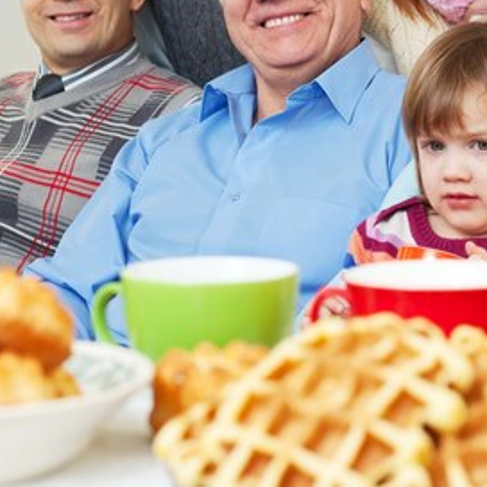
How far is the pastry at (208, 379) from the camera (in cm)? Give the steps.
Opposite edges: (149, 422), (266, 348)
Actual size ≈ 7.8 cm
Apparent size = √((266 − 149)² + (422 − 348)²) = 138 px
Focal length ≈ 1280 px
Depth = focal length × actual size ÷ apparent size = 1280 × 7.8 ÷ 138 = 72.3 cm
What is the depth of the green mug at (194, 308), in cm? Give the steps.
Opposite edges: (90, 317), (298, 294)
Actual size ≈ 13.1 cm
Apparent size = √((298 − 90)² + (317 − 294)²) = 209 px
Depth = focal length × actual size ÷ apparent size = 1280 × 13.1 ÷ 209 = 80.2 cm
